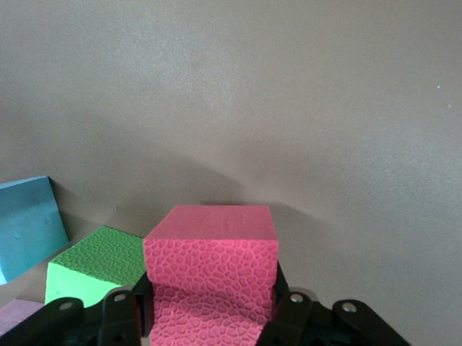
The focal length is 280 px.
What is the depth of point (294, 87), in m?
0.189
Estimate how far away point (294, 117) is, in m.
0.193
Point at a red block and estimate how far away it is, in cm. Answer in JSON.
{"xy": [211, 259], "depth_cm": 12.7}
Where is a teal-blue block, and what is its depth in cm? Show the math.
Location: (26, 223)
Opposite edges: (34, 177), (34, 265)
Span in pixels = 265 − 177 = 88 px
Real span ≈ 6.5 cm
Distance from the camera = focal length × real span ÷ span in pixels = 280 × 6.5 ÷ 88 = 20.7 cm
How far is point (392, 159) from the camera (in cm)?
19.2
